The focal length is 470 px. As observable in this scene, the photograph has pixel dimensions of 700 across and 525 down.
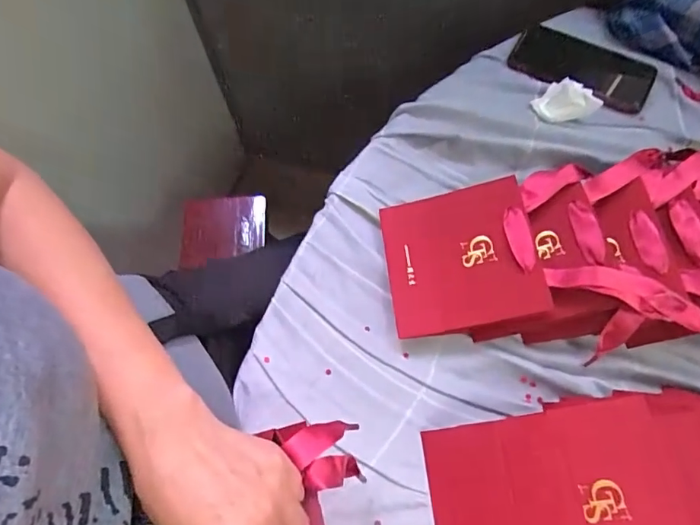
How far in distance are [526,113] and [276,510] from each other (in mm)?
480

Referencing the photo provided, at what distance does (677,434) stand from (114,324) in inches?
16.64

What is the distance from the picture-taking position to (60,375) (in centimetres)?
22.5

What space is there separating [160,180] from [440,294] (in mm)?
632

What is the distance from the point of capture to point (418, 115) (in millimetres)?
548

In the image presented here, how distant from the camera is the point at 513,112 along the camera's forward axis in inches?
21.12

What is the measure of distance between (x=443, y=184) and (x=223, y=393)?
313 millimetres

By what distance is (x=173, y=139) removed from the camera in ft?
2.50

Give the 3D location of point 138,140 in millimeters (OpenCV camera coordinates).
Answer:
(-348, -200, 773)

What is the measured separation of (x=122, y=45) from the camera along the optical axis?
1.975 ft

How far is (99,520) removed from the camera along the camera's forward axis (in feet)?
0.82

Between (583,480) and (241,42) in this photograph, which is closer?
(583,480)

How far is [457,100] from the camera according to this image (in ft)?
1.83

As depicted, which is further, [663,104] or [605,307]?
[663,104]

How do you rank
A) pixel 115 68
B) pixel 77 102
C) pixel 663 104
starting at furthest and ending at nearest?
pixel 77 102 → pixel 115 68 → pixel 663 104

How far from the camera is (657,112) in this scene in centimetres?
55.5

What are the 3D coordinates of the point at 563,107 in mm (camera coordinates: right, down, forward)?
(240, -174, 530)

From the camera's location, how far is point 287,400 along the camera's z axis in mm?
437

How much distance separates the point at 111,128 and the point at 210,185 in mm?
186

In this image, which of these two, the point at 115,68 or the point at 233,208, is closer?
the point at 115,68

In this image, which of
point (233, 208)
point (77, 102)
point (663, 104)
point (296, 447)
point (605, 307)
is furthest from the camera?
point (233, 208)

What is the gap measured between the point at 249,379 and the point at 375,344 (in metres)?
0.12

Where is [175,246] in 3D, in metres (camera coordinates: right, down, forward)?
(-0.358, -0.034, 0.966)
